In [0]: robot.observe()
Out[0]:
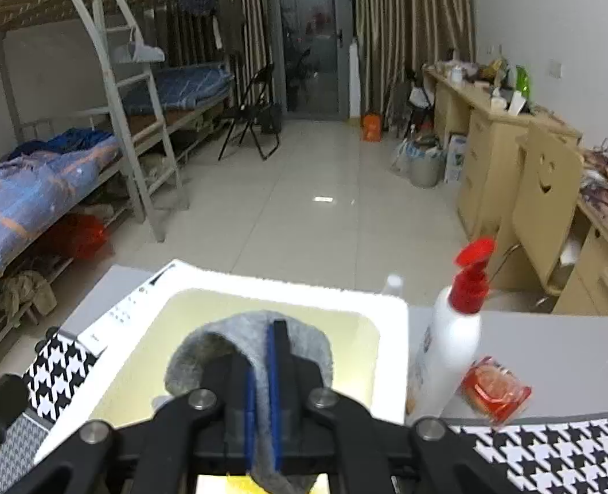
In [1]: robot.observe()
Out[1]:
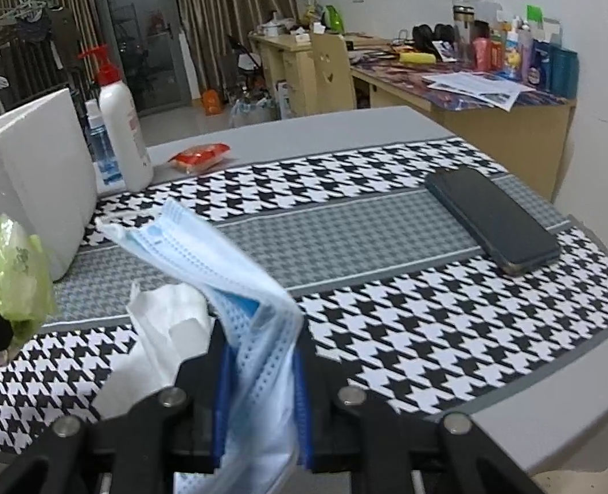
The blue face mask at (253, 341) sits 10.0cm from the camera.
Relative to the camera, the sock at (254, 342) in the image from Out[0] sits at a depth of 10.0cm.
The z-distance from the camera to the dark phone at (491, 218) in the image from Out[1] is 29.4cm.
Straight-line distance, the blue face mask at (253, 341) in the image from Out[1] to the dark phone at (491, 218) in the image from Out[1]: 27.7cm.
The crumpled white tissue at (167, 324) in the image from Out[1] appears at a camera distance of 22.3cm.
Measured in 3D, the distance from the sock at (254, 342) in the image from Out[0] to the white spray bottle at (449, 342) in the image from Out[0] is 18.5cm.
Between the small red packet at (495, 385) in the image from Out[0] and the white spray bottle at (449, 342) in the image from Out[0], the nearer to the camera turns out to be the white spray bottle.
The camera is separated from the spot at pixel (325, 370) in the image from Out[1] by 9.1cm.
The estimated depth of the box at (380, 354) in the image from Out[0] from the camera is 18.9cm.
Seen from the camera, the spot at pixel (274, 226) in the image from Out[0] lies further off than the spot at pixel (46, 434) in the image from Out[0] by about 171.5cm.
